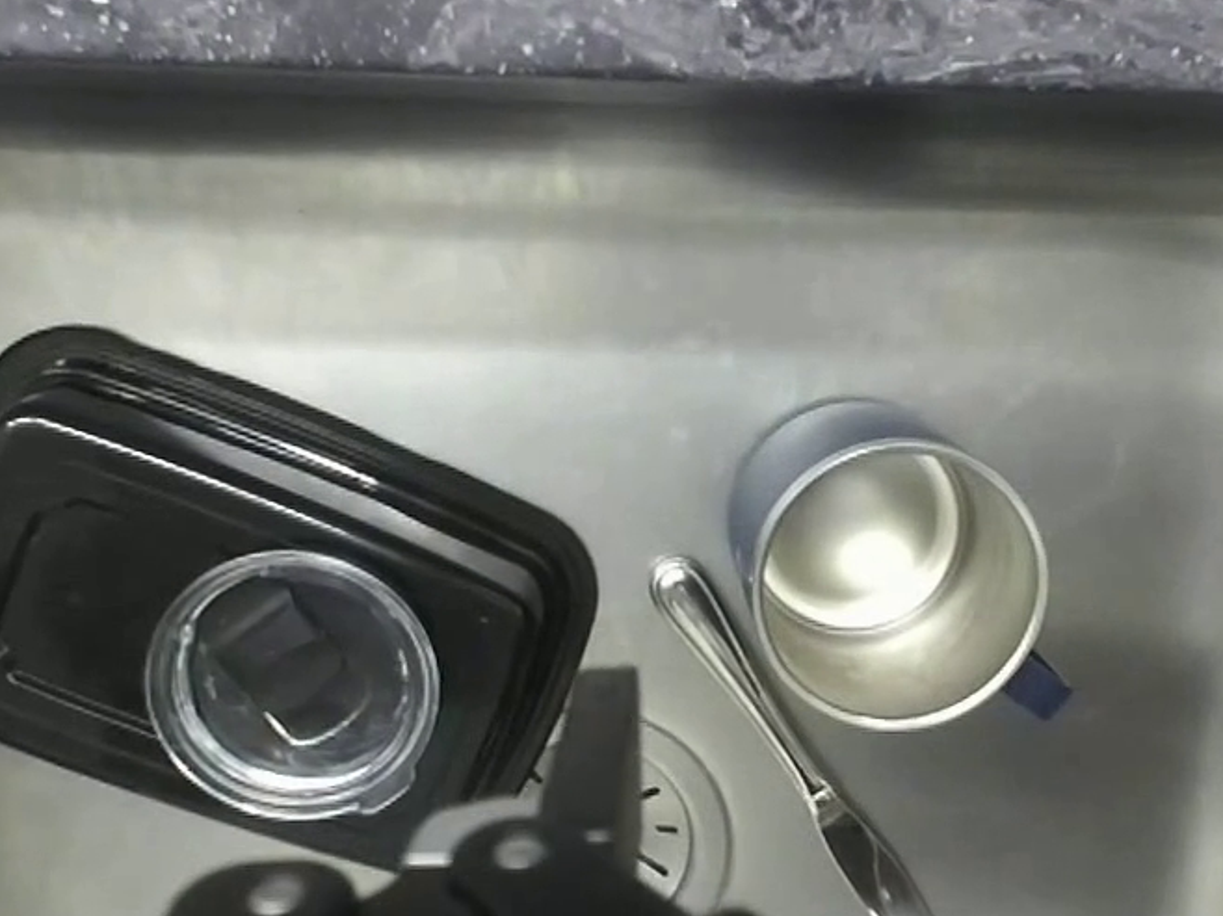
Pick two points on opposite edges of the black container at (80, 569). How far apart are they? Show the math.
True size ≈ 13.8 cm
Edge pixels: (172, 802), (316, 410)
Size in pixels = √((316 - 172)² + (802 - 410)²) = 418 px
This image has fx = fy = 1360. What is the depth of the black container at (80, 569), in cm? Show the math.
Depth = focal length × true size / size in pixels = 1360 × 13.8 / 418 = 44.9 cm
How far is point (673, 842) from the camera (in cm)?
51.8
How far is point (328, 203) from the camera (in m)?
0.46
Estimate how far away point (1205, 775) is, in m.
0.53
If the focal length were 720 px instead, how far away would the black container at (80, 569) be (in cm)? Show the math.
Depth = focal length × true size / size in pixels = 720 × 13.8 / 418 = 23.8 cm
